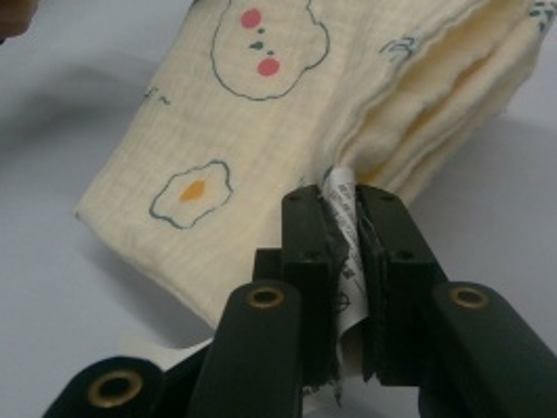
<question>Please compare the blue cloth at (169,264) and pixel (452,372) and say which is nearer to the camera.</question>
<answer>No blue cloth in view, so I can't say.</answer>
<question>Does this frame include the cloth?</question>
<answer>yes</answer>
